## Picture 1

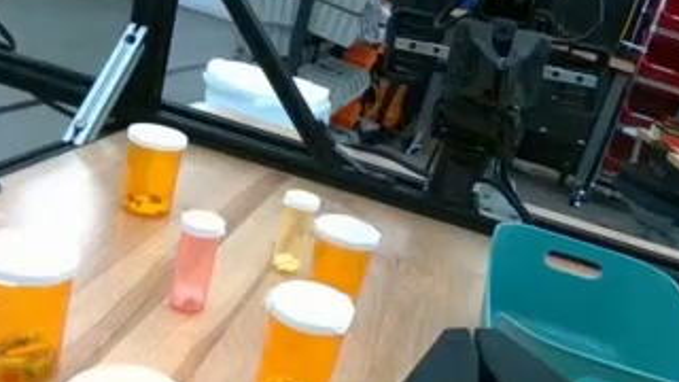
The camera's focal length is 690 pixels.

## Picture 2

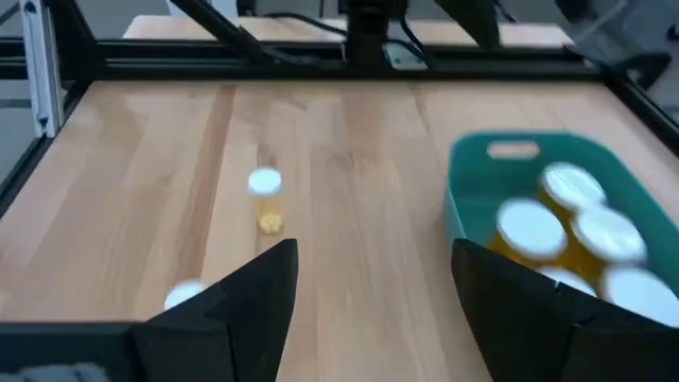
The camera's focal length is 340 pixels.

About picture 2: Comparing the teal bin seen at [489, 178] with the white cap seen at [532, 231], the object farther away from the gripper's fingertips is the teal bin.
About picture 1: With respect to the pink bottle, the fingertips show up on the right side of the frame.
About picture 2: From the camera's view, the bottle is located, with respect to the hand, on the left.
